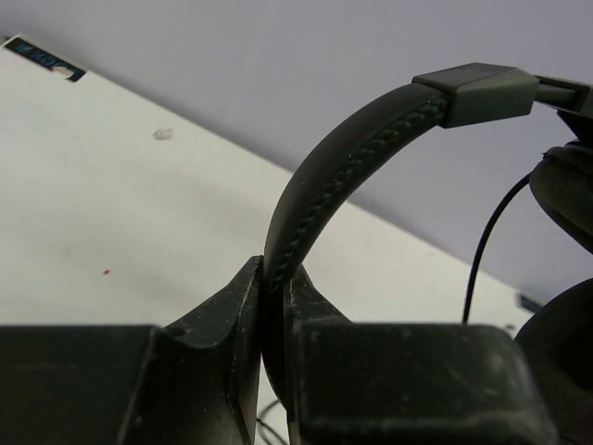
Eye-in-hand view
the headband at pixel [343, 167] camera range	9.8 cm
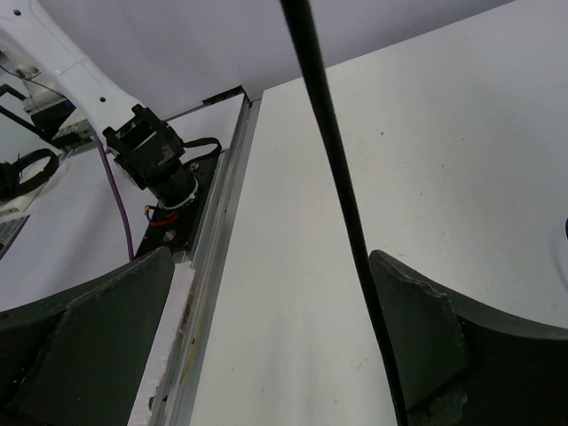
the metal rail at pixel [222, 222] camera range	48.6 cm
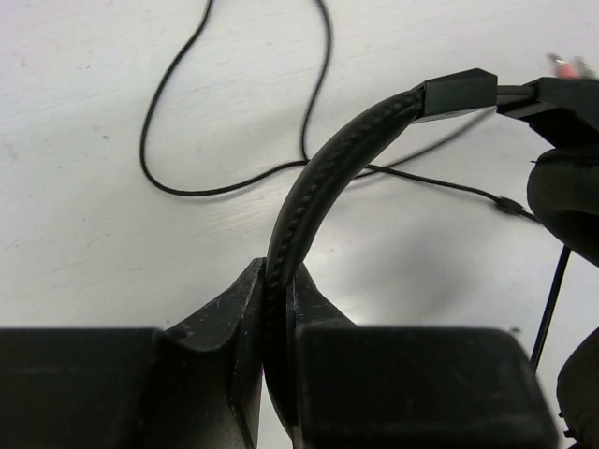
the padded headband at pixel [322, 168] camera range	11.1 cm
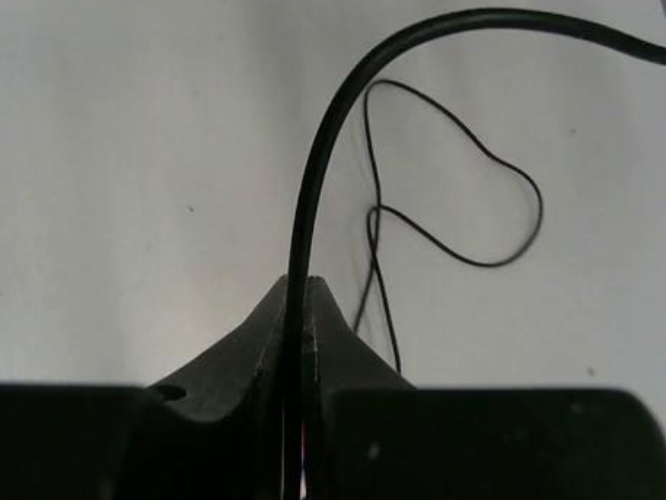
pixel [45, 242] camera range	34.1 cm
